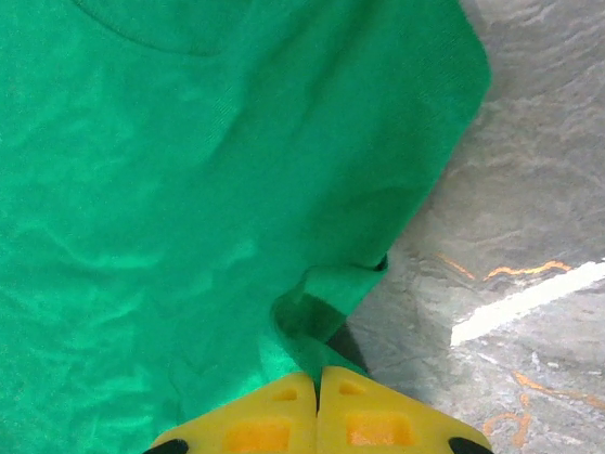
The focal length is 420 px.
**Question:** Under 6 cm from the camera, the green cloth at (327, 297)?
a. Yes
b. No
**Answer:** b

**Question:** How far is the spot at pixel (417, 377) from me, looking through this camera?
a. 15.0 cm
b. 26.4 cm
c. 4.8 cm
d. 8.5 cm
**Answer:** a

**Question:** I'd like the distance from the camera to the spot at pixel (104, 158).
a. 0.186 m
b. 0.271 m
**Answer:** a

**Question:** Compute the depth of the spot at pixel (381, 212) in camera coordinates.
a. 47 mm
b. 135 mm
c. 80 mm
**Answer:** b

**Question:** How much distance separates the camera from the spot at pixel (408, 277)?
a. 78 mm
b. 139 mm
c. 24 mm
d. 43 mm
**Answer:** b

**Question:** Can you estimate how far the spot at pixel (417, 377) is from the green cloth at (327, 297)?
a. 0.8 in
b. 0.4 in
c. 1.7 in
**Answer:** c

